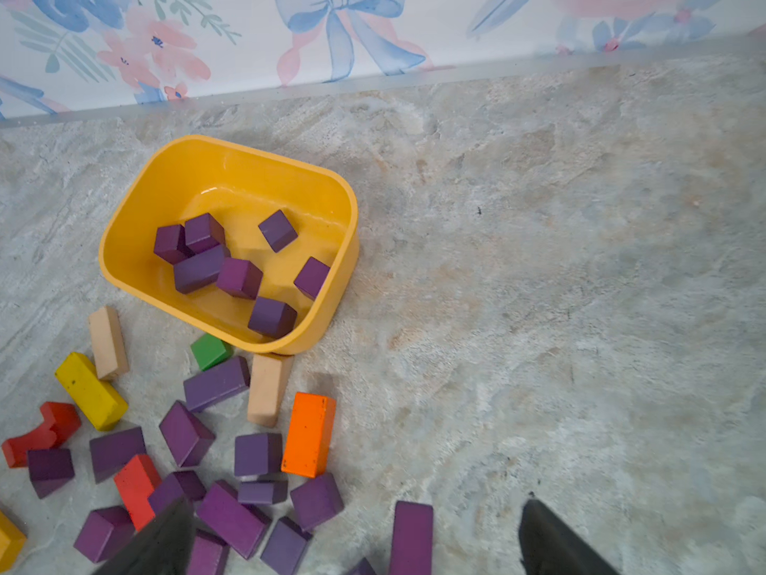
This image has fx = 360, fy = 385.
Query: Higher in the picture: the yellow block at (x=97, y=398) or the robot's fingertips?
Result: the yellow block at (x=97, y=398)
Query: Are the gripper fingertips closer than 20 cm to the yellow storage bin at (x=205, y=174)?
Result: no
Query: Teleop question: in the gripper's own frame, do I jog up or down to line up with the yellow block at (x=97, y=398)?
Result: down
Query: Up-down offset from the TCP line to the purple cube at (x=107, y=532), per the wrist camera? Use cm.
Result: down by 20.5 cm
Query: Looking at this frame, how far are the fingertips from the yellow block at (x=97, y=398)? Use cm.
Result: 38.2 cm
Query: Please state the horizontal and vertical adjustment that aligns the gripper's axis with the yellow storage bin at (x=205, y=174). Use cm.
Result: left by 18.3 cm, up by 4.1 cm
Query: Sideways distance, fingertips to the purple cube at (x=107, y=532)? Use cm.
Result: left by 22.2 cm
